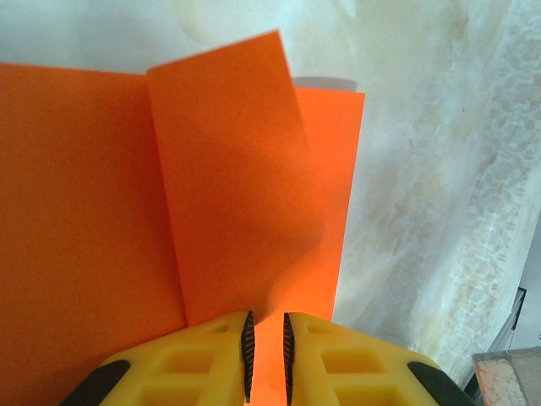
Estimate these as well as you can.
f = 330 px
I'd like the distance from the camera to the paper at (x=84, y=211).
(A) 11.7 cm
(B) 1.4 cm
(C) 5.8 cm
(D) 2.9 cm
C
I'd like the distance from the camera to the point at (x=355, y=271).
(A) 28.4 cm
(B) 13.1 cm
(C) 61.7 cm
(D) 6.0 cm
B
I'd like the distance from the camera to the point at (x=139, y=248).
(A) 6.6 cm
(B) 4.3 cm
A
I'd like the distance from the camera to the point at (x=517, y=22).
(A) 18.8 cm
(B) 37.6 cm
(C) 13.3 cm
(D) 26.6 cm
A
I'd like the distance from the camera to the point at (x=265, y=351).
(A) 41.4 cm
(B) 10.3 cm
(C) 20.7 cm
B
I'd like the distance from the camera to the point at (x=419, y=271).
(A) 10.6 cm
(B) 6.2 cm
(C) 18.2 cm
C
